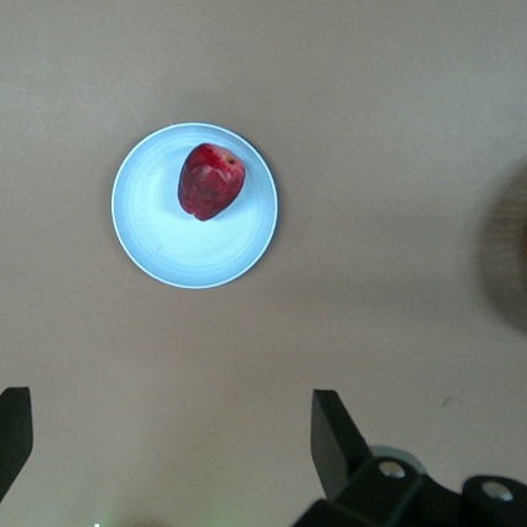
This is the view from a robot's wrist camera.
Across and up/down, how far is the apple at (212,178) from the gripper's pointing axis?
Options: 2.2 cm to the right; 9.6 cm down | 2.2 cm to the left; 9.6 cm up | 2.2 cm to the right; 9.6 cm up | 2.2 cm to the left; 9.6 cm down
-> 2.2 cm to the right; 9.6 cm up
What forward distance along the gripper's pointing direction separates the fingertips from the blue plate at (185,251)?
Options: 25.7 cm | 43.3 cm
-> 43.3 cm
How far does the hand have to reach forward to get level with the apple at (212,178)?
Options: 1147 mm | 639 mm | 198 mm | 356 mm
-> 356 mm
